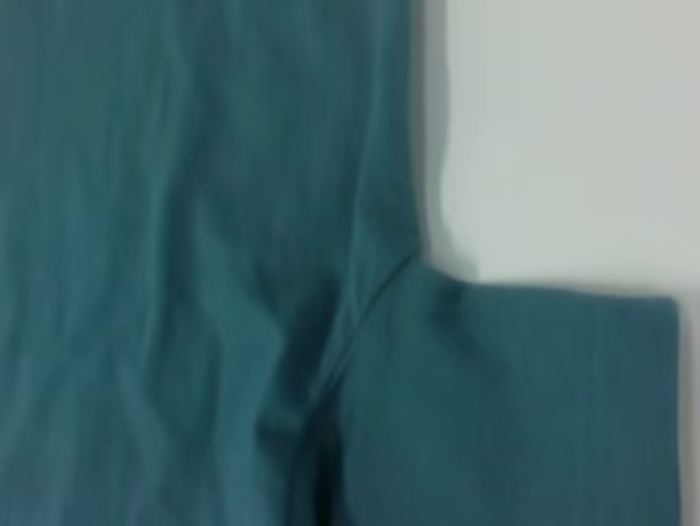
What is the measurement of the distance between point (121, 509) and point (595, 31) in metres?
0.199

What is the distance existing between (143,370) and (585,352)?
14.3 centimetres

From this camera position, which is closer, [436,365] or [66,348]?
[436,365]

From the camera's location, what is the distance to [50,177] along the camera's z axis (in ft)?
1.257

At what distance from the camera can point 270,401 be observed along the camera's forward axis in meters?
0.298

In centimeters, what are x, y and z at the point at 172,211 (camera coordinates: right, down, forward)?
(-6.0, -1.7, 34.5)

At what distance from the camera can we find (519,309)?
10.75 inches

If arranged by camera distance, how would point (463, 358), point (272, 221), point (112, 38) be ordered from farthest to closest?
point (112, 38) > point (272, 221) > point (463, 358)

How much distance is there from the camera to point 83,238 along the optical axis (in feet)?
1.189

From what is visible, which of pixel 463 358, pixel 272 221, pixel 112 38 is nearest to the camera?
pixel 463 358

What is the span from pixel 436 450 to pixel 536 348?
3.7 cm

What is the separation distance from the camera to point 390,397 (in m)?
0.281

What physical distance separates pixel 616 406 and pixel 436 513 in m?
0.054

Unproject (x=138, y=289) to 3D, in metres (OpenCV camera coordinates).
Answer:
(-0.071, 0.009, 0.341)

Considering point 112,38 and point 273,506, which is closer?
point 273,506

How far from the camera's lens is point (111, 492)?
1.041 feet

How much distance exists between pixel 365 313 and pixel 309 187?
0.048 m

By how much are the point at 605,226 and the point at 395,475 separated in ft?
0.283

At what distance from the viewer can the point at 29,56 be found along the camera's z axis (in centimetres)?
41.5

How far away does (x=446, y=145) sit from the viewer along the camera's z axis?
0.994 ft

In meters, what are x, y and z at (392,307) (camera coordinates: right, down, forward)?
(0.012, 0.013, 0.289)

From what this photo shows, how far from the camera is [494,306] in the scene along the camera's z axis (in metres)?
0.278
